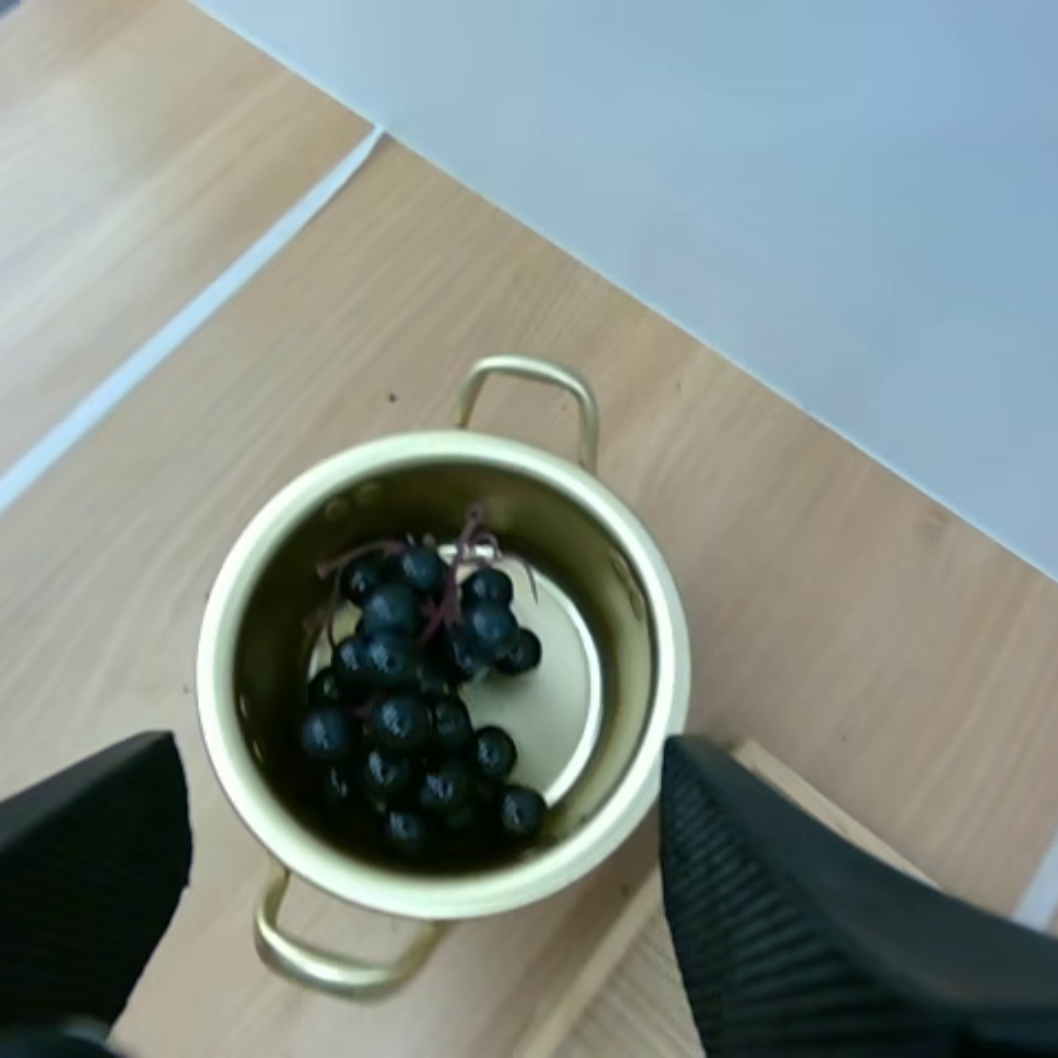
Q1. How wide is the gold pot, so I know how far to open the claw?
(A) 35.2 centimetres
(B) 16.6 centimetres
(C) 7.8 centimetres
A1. B

